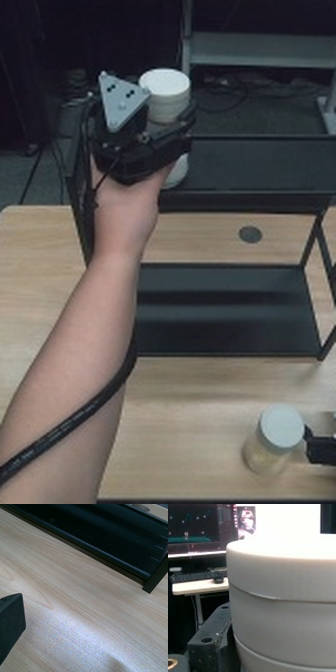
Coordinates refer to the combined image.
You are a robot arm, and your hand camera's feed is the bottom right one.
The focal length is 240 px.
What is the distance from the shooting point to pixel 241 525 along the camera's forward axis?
1914mm

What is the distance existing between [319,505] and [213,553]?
924mm

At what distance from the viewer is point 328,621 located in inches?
2.07

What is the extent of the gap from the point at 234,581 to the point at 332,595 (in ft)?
0.09

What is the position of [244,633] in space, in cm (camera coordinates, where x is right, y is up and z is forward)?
(-0.2, -1.3, 6.7)

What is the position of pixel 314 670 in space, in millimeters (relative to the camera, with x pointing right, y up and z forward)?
(15, -20, 57)

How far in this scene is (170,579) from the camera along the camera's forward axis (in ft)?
5.37

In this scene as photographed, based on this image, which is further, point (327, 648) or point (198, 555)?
point (198, 555)

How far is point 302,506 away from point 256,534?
42.5 centimetres

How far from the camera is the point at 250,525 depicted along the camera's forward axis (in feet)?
6.29

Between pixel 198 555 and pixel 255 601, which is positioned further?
pixel 198 555

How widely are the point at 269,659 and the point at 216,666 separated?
0.063 feet

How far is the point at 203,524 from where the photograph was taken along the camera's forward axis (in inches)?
72.19

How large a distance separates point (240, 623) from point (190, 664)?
0.02 meters

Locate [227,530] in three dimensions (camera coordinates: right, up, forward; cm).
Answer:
(-17.5, 43.3, 190.1)

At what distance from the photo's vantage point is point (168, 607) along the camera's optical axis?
2.04m

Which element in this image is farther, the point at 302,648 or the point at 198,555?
the point at 198,555

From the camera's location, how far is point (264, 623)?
6.0 cm

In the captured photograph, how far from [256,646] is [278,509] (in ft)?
6.42

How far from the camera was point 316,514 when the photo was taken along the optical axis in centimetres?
194.2

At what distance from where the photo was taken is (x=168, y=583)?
2011mm
